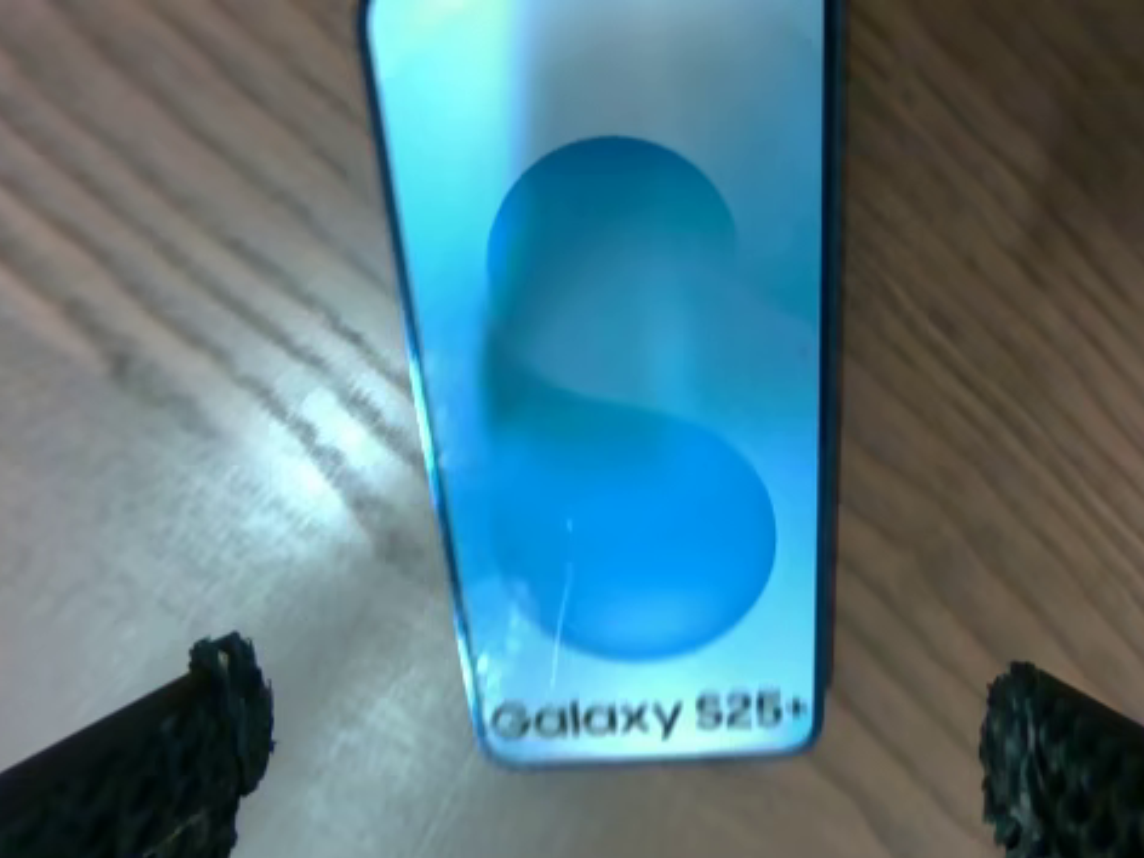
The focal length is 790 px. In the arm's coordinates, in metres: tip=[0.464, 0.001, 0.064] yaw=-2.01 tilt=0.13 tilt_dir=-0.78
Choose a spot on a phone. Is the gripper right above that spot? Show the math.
Phone: at (609, 132)
Spot straight below the gripper: (606, 508)
Offset right in the image: about 0.000 m
Offset up in the image: about 0.068 m
Image right, in the arm's axes = (cos(yaw), sin(yaw)) = (cos(-2.01), sin(-2.01)) = (-0.425, -0.905)
Image up, in the arm's axes = (-sin(yaw), cos(yaw)) = (0.905, -0.425)
Move = offset right * image right + offset up * image up = 0.000 * (-0.425, -0.905) + 0.068 * (0.905, -0.425) = (0.062, -0.029) m
Goal = tip + move = (0.464, 0.001) + (0.062, -0.029) = (0.526, -0.028) m
Length of the move = sqrt(0.062^2 + (-0.029)^2) = 0.068 m
Lined up (within 0.02 m)? 0.068 >= 0.02, so no
